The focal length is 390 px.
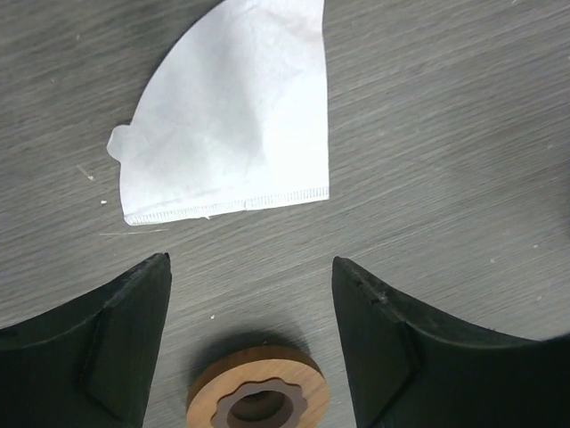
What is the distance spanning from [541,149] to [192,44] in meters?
0.223

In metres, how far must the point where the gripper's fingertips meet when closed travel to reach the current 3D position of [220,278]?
0.094

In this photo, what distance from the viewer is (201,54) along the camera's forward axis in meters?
0.177

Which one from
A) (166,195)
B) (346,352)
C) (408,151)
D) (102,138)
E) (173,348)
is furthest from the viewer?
(173,348)

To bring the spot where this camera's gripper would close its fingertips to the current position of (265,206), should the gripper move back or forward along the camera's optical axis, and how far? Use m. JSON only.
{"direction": "forward", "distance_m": 0.073}

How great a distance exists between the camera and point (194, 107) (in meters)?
0.186

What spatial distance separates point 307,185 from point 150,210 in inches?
3.49

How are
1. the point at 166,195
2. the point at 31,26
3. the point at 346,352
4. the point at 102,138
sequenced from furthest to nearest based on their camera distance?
the point at 166,195 > the point at 102,138 > the point at 31,26 > the point at 346,352

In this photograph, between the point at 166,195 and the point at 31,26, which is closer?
the point at 31,26

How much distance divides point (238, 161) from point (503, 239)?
0.200m

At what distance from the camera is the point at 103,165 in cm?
18.8

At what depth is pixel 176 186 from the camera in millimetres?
203

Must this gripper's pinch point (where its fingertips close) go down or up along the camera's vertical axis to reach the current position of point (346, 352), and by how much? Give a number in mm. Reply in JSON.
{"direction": "down", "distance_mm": 25}

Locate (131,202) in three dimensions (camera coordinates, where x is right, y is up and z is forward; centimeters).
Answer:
(-8.2, 0.6, 20.0)

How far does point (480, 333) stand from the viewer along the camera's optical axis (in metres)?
0.077

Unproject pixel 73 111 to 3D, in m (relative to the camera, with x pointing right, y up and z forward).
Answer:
(-0.100, 0.049, 0.174)

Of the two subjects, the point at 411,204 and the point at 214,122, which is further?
the point at 411,204

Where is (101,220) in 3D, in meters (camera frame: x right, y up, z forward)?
(-0.099, -0.004, 0.200)

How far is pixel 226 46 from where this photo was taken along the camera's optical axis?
0.585 feet

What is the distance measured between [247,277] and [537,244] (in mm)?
215

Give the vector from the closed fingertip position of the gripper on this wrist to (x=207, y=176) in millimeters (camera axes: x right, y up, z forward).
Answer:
(-28, 39, 56)

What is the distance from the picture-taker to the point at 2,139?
170 mm

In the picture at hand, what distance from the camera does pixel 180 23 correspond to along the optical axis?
17.0 cm

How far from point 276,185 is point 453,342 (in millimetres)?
160

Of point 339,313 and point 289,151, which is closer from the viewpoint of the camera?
point 339,313

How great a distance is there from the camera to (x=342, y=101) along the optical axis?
206mm

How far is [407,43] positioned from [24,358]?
0.687 ft
